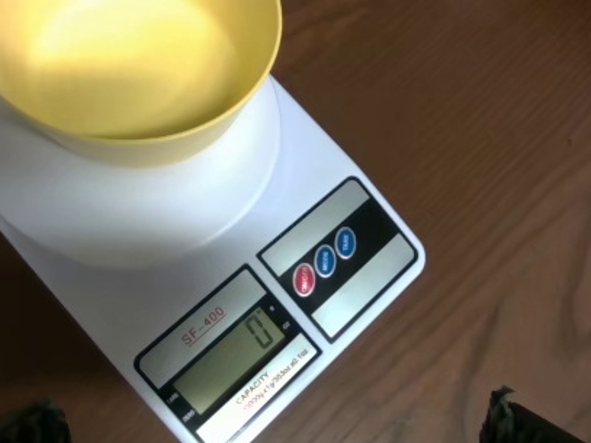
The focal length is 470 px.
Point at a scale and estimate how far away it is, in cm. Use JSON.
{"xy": [224, 260], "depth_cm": 21.8}
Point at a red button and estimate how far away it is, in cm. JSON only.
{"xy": [305, 276], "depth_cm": 22.6}
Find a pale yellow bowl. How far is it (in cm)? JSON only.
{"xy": [131, 74], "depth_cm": 21.3}
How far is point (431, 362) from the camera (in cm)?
24.3
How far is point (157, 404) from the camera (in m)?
0.20
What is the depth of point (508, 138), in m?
0.29
